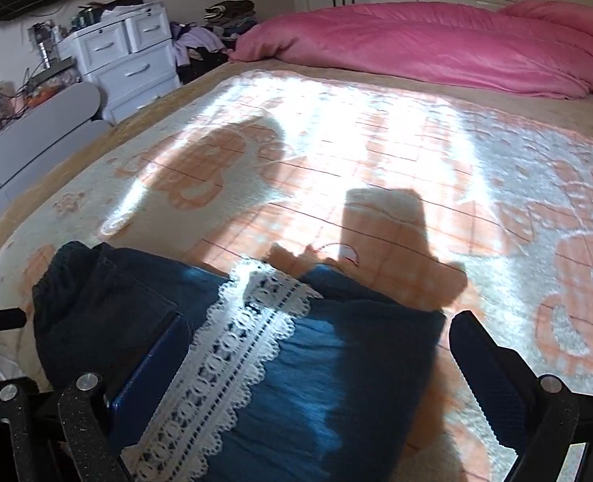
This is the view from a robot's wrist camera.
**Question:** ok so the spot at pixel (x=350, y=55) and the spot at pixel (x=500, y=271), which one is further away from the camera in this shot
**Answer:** the spot at pixel (x=350, y=55)

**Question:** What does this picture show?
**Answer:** A gripper is poised over a dark blue garment with white lace trim on a sunlit bed, with pink bedding and white drawers in the background.

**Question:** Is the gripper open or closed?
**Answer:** It is open.

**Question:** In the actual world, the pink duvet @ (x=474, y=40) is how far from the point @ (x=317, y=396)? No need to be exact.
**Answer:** about 32 in

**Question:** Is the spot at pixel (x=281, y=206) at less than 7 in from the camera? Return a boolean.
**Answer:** false

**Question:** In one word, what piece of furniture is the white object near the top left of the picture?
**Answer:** Drawers

